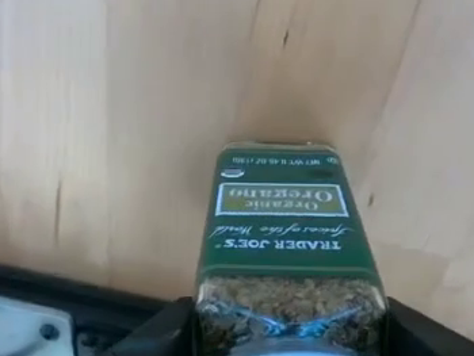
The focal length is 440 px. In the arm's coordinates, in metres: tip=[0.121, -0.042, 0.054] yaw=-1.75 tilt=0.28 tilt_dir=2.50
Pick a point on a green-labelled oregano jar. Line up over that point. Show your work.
Green-labelled oregano jar: at (285, 283)
Where the gripper would land: (281, 185)
Offset right in the image ≈ 0.002 m
Offset up in the image ≈ 0.019 m, ignoring height (the point only appears below the landing spot because of the viewpoint)
Image right, in the arm's axes = (cos(yaw), sin(yaw)) = (cos(-1.75), sin(-1.75)) = (-0.178, -0.984)
Image up, in the arm's axes = (-sin(yaw), cos(yaw)) = (0.984, -0.178)
Move = offset right × image right + offset up × image up = 0.002 × (-0.178, -0.984) + 0.019 × (0.984, -0.178) = (0.018, -0.005) m
Goal = tip + move = (0.121, -0.042) + (0.018, -0.005) = (0.139, -0.047) m
Length of the move = √(0.018² + (-0.005)²) = 0.019 m
Lined up before moving (within 0.02 m)? 0.019 < 0.02, so yes
